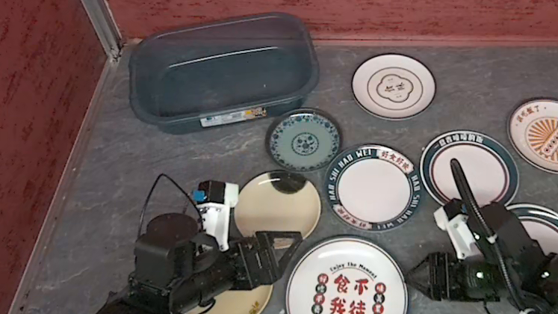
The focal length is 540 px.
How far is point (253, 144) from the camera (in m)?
1.068
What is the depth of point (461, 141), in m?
1.067
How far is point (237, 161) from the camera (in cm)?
104.6
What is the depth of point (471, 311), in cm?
86.4
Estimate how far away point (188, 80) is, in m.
1.177
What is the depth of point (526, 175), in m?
1.024
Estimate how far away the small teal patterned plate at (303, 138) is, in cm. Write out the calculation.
Edges: (278, 163), (328, 113)
True size ≈ 14.5 cm
Size in pixels = √((328 − 278)² + (163 − 113)²) = 71 px
Depth = focal length × true size ÷ size in pixels = 540 × 14.5 ÷ 71 = 110.3 cm
